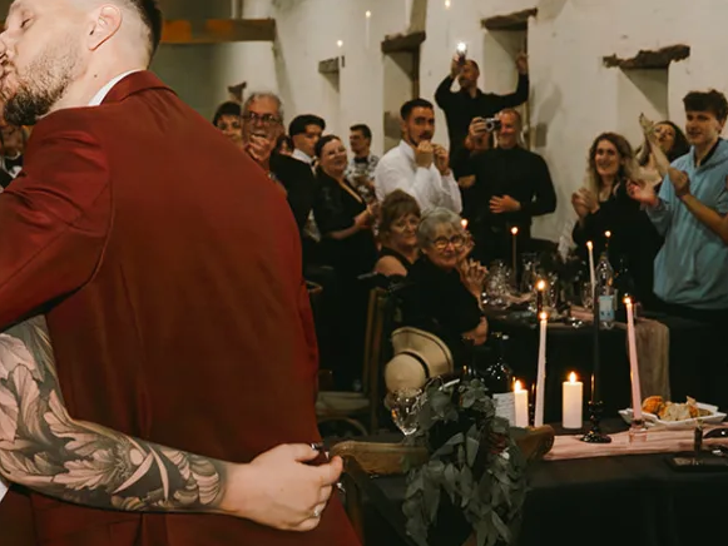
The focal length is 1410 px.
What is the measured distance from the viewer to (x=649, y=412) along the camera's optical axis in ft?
13.4

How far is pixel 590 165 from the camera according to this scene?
8.00m

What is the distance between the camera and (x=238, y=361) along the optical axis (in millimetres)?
1611

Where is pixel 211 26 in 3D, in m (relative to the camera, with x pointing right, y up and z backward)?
(-1.91, 3.09, -17.54)

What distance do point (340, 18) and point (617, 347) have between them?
996 centimetres

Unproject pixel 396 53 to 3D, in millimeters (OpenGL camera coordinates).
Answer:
(306, 2133, -13766)

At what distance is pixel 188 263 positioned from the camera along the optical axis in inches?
61.2

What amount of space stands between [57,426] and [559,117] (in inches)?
355

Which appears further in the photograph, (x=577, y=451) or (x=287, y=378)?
(x=577, y=451)

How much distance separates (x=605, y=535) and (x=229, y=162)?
1953 millimetres

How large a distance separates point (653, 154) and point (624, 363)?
7.49 ft

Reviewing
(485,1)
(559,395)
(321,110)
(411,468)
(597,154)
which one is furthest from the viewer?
(321,110)

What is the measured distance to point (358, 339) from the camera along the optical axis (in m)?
7.39

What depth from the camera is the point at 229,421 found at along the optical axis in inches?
63.3

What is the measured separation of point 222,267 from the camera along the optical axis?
1581 mm

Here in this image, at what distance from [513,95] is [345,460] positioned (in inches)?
299

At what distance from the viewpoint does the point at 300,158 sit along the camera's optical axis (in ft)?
28.2

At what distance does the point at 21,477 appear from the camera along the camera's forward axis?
1.48 meters

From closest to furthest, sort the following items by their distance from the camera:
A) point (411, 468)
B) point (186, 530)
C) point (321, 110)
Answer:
point (186, 530) < point (411, 468) < point (321, 110)

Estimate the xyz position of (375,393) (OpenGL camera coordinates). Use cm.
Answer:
(4, -49, -586)

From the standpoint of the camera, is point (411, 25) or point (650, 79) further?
point (411, 25)

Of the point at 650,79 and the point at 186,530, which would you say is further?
the point at 650,79

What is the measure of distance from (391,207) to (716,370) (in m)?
1.71
